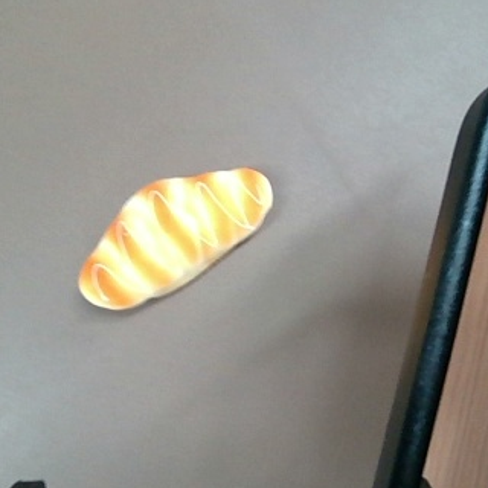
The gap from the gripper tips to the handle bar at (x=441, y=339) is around 7.6 cm.
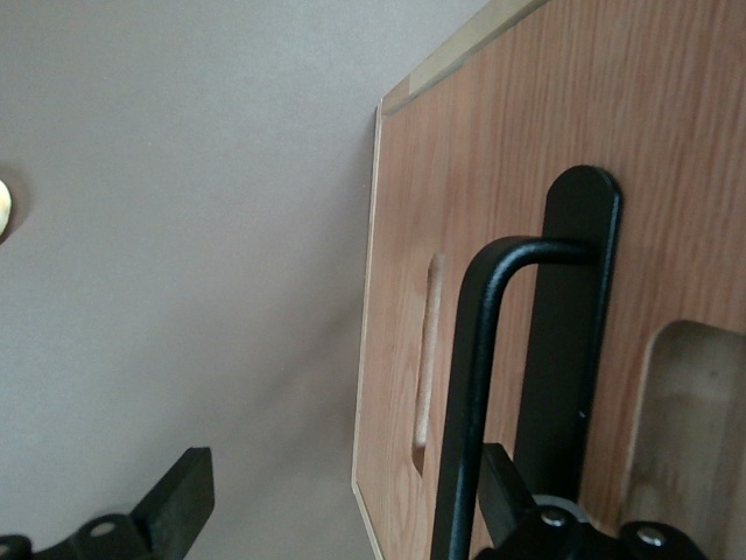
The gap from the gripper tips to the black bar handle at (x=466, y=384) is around 6.0 cm.
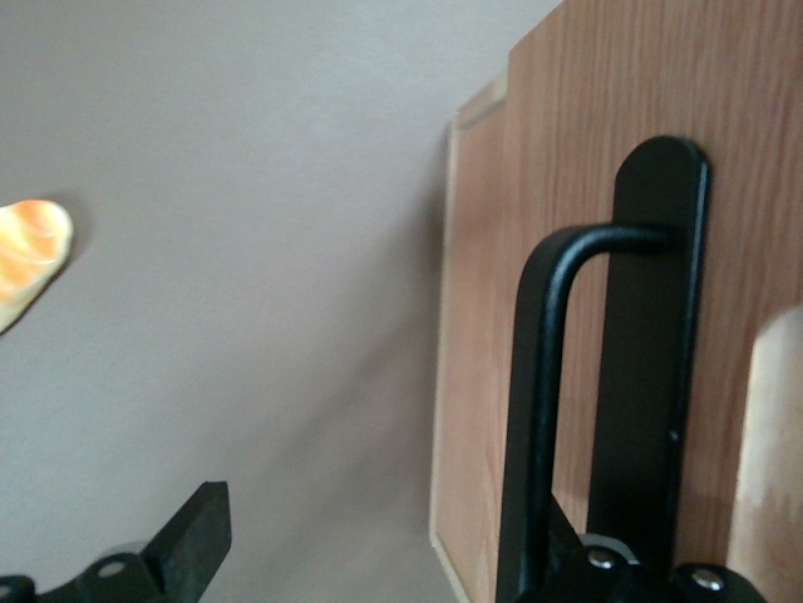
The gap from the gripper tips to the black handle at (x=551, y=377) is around 7.9 cm.
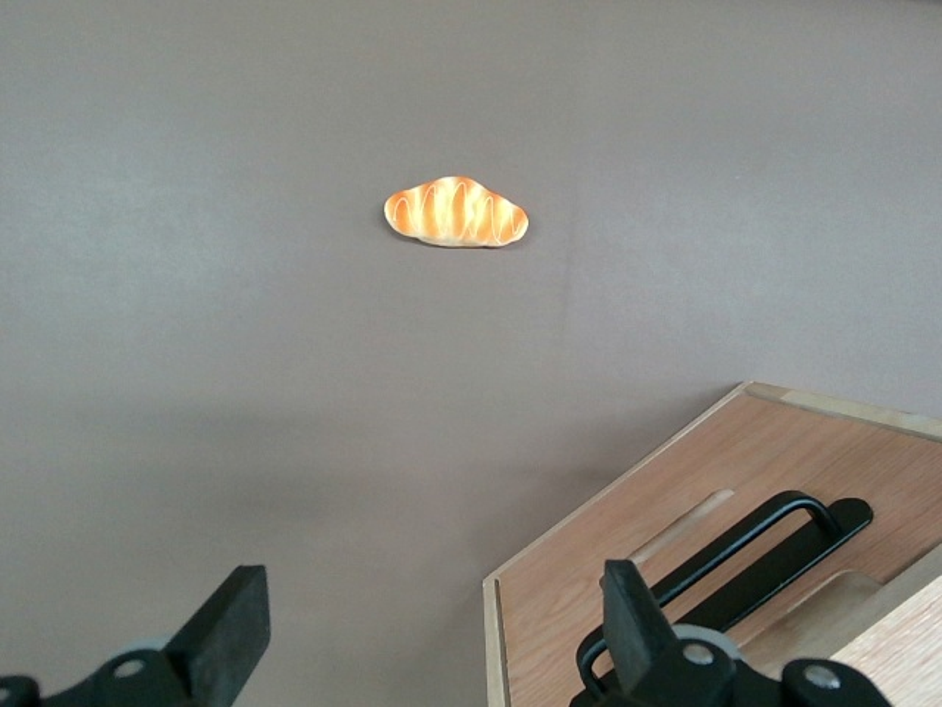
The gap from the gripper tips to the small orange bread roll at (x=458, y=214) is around 39.8 cm.
